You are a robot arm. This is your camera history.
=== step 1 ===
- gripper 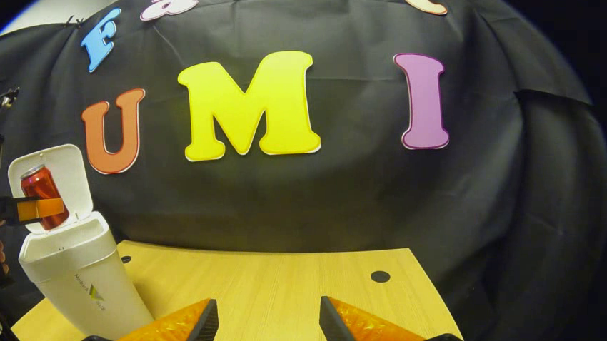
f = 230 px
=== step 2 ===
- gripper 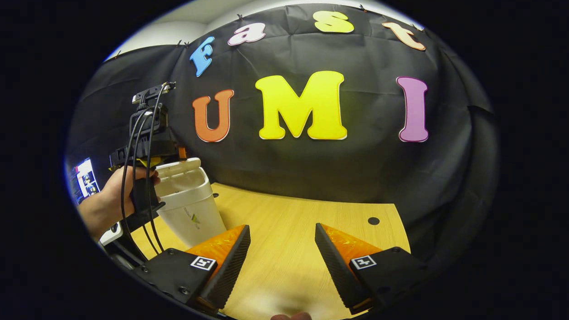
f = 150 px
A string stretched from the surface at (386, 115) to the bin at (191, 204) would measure seven hundred fourteen millimetres.
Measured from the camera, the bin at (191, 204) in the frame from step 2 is three hundred seventeen millimetres away.
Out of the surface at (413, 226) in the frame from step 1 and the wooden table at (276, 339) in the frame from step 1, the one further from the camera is the surface at (413, 226) in the frame from step 1.
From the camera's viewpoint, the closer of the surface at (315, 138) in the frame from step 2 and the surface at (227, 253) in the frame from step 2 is the surface at (227, 253) in the frame from step 2.
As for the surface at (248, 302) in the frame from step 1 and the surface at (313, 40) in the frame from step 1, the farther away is the surface at (313, 40) in the frame from step 1.
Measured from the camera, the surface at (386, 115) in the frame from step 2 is four hundred twenty-two millimetres away.
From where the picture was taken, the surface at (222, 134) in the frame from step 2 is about six hundred sixty-eight millimetres away.
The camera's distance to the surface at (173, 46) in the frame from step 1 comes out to five hundred nineteen millimetres.
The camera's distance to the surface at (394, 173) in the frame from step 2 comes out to four hundred ninety-seven millimetres.
